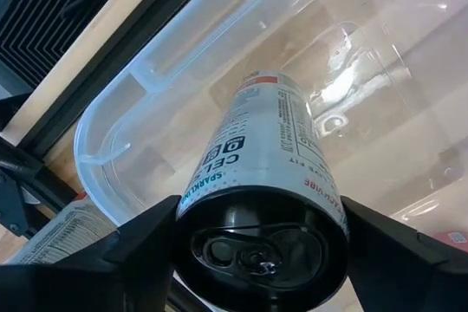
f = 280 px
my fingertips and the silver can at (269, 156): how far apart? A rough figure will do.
Around 3 centimeters, I'd say.
